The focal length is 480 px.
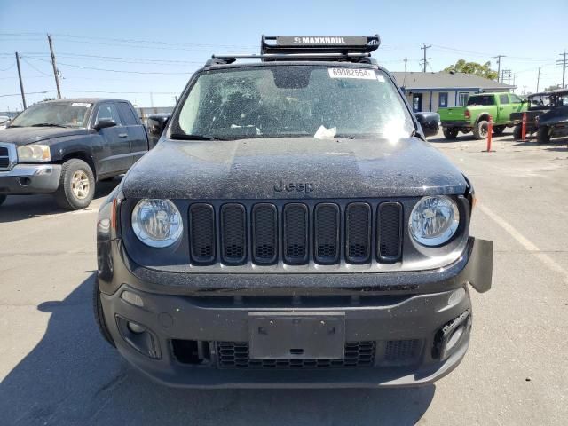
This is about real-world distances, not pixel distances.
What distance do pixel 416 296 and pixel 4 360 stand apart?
2763mm

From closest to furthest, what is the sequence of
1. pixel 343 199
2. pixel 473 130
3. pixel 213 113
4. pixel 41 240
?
pixel 343 199 → pixel 213 113 → pixel 41 240 → pixel 473 130

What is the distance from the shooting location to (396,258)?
223 cm

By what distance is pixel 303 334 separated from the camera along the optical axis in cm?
212

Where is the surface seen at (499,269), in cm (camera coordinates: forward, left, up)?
(482, -218, -57)

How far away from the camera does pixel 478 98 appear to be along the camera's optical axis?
2280 cm

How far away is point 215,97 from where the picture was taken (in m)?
3.58

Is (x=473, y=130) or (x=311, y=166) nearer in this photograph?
(x=311, y=166)

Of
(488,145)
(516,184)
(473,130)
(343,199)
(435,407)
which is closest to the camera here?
(343,199)

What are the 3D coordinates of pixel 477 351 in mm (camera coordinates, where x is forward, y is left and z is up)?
(3227, -1310, -936)

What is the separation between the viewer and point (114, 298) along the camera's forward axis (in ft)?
7.64

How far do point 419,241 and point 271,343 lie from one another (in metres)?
0.84

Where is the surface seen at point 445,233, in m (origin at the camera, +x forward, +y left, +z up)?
(2.30, -0.78, -0.10)

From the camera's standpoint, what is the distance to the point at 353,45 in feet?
17.0

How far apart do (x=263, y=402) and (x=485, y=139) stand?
22280 mm

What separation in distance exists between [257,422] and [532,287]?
9.90 feet

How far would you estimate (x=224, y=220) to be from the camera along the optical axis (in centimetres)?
221

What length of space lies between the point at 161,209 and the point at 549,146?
1846cm

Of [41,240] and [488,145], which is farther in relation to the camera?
[488,145]

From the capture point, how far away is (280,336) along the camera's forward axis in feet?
6.96

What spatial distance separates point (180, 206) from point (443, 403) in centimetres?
181

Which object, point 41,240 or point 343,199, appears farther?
point 41,240

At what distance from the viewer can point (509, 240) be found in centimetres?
585
